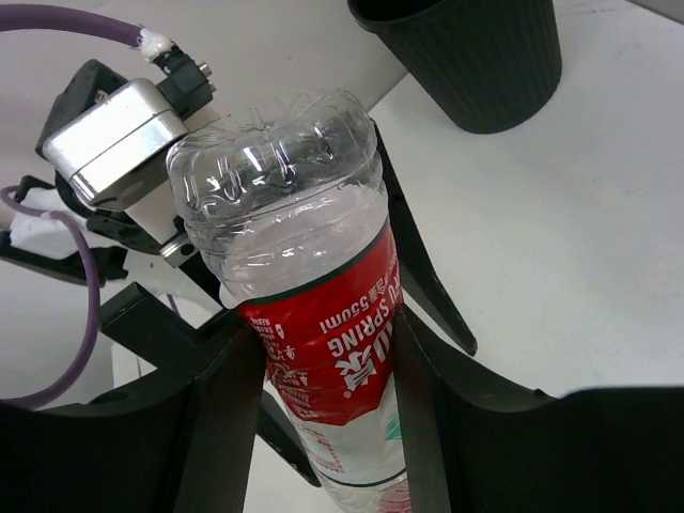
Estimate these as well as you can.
Going by depth from the camera, is pixel 176,64 the nearer one relative to pixel 457,121? Answer yes or no.
Answer: Yes.
Going by depth from the camera, is pixel 138,271 the nearer one relative to pixel 31,158? Answer yes or no.
Answer: Yes.
Going by depth from the camera, is pixel 120,274 the nearer one relative to pixel 226,384? Answer yes or no.
Answer: No.
How far into the scene is pixel 284,253, counting from the camera? Give it in cm. Round it. Tell me briefly.
Answer: Somewhere near 10 centimetres.
Estimate, in the real 3D scene, the distance from pixel 176,64 to pixel 226,384. Give it in cm. Round it. Tell me briefly.
Answer: Just about 12 centimetres.
Determine the distance from pixel 138,271 to pixel 31,158. Give it in cm. Round it. Tell me briefly.
Answer: About 35 centimetres, straight-line.
